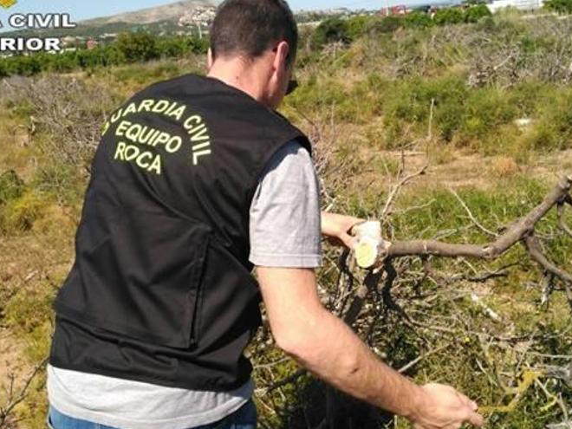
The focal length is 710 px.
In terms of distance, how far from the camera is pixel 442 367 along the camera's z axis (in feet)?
8.96

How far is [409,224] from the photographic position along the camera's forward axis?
14.7 ft

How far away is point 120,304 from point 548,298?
4.70 ft

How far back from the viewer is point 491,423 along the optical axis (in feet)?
8.31

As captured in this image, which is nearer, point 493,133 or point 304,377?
point 304,377

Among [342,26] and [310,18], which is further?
[310,18]

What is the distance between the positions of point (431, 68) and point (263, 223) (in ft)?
43.9

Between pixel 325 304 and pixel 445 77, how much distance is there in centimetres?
979

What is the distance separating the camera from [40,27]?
24631mm

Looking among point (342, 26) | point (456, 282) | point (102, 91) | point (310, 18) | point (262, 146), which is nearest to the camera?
point (262, 146)

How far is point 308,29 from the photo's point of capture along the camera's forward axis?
87.5 ft

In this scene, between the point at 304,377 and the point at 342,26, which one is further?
the point at 342,26

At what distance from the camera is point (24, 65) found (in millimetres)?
27067

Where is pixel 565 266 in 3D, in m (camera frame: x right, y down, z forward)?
(1.68, 0.31, 4.27)

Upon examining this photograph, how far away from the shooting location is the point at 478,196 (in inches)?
215

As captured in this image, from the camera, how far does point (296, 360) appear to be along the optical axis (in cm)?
129

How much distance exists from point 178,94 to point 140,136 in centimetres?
12

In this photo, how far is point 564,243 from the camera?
4.41 meters

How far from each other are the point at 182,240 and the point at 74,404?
1.40 feet

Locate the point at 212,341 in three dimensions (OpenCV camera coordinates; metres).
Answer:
(-0.14, 0.25, 1.37)

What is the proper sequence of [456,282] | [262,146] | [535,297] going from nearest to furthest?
[262,146] → [456,282] → [535,297]

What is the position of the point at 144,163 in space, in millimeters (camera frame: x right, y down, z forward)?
(-275, -99, 1375)

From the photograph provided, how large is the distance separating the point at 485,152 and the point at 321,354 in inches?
289
